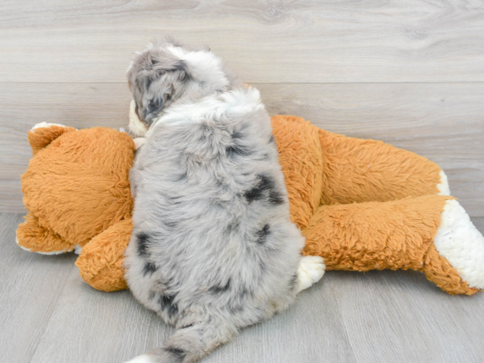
Of the plush stuffed animal and the spot at (266, 147), which lies nearer to the camera?
Answer: the spot at (266, 147)
From the camera, how far is the spot at (26, 24)?
Answer: 26.8 inches
Estimate, in the real 3D scene, the distance from the spot at (469, 103) to the plush stuffed animal @ (319, 185).
Answer: 8.3 inches
